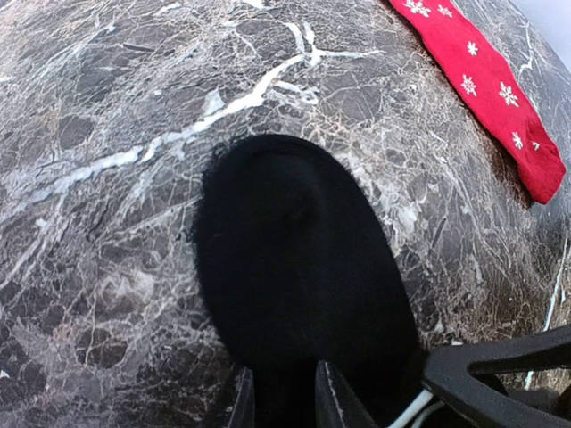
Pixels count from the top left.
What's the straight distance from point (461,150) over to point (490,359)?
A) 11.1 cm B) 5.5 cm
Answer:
A
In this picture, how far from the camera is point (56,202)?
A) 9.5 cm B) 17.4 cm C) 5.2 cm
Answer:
A
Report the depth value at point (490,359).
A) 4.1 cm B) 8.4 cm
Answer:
B
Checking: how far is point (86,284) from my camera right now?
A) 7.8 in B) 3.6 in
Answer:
B
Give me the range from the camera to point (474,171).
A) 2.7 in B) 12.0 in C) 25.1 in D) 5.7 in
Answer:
D
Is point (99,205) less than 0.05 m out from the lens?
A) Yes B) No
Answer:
B
